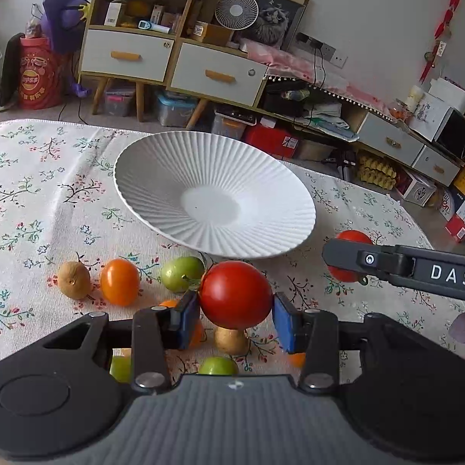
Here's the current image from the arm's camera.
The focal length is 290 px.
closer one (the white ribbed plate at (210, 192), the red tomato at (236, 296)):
red tomato
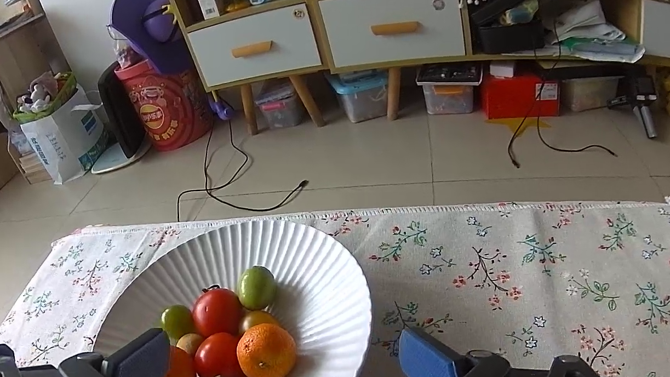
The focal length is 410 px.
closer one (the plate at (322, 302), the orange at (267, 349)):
orange
